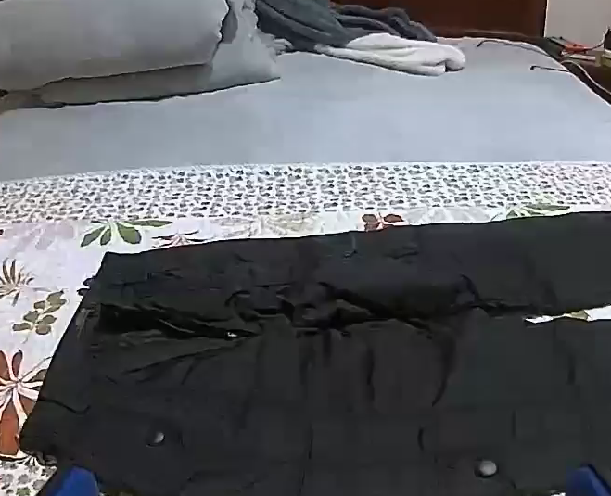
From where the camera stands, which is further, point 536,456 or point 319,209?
point 319,209

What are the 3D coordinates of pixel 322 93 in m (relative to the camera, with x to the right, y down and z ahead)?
(0.038, -0.377, 1.351)

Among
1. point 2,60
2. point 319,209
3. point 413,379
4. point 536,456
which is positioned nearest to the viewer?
point 536,456

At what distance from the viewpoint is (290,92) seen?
1.35 metres

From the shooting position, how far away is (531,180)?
35.97 inches

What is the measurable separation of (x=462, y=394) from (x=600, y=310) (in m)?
0.24

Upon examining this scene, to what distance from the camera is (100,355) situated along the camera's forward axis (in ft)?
1.79

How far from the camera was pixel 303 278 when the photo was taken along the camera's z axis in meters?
0.61

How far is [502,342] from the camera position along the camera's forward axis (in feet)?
1.77

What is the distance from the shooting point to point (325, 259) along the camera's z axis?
2.324 ft

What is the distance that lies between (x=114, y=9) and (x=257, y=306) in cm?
98.7

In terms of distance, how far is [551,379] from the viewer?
49.5 centimetres

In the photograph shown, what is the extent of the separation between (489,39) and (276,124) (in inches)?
46.32

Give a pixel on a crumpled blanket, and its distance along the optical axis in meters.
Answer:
(375, 40), 1.584 meters

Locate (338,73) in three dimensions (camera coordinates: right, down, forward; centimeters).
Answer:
(8.5, -46.7, 147.5)

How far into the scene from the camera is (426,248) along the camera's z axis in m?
0.72

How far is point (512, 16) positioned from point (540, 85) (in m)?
0.68

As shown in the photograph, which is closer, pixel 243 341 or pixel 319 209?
pixel 243 341
